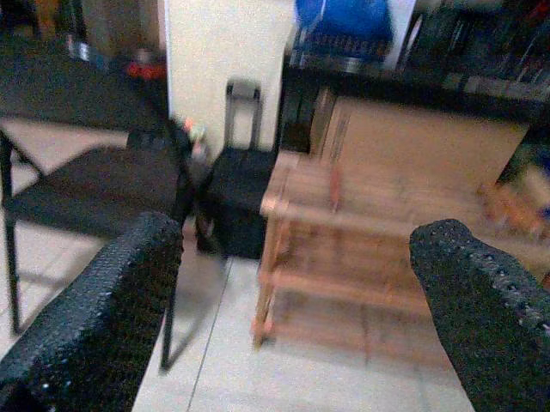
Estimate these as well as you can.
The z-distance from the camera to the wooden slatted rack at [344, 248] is 0.873 m.
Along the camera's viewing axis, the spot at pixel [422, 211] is 0.703 m out.
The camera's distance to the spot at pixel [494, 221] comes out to 0.693 m.
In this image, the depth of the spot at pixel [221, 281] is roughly 1.057 m.
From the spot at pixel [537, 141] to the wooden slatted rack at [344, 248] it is 0.593 m.
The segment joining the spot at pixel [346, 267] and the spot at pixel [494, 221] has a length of 0.321 m.
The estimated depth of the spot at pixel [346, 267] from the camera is 0.821 m.
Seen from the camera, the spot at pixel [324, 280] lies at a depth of 0.755 m.
